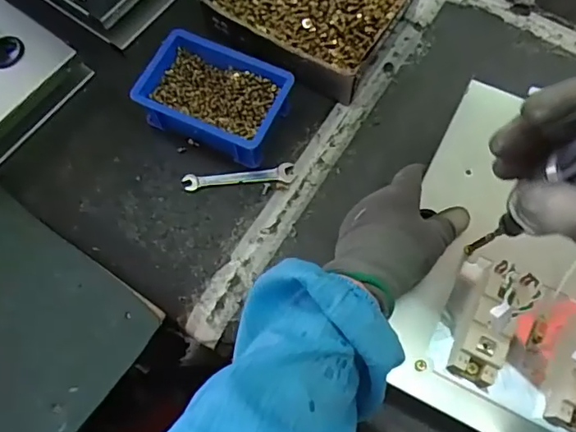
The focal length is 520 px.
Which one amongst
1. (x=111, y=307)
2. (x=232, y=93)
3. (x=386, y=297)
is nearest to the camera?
(x=386, y=297)

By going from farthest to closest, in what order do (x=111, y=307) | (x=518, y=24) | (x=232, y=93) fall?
1. (x=518, y=24)
2. (x=232, y=93)
3. (x=111, y=307)

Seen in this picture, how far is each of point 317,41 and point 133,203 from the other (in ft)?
0.91

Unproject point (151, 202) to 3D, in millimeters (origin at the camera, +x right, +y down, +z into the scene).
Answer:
(-147, -15, 560)

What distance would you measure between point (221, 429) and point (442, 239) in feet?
0.75

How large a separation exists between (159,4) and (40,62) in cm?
16.0

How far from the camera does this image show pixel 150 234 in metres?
0.54

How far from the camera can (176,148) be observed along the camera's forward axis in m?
0.59

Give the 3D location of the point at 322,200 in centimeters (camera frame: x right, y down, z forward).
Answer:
(3.7, -1.6, 55.5)

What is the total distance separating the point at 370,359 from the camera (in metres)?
0.35

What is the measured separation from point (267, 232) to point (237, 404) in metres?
0.26

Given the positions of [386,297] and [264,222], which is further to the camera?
[264,222]

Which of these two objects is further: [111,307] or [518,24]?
[518,24]

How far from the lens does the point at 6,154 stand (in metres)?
0.59

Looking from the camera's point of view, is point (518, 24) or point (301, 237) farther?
point (518, 24)

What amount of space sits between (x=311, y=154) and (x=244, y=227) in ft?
0.36

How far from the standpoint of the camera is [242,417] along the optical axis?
29.4 centimetres

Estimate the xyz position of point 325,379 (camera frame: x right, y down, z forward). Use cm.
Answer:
(2.4, 10.5, 33.4)

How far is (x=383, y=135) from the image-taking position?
57.9cm

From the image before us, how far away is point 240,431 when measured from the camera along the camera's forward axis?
0.29m

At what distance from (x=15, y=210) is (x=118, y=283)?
152 mm

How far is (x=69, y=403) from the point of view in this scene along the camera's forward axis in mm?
482

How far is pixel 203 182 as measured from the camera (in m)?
0.57
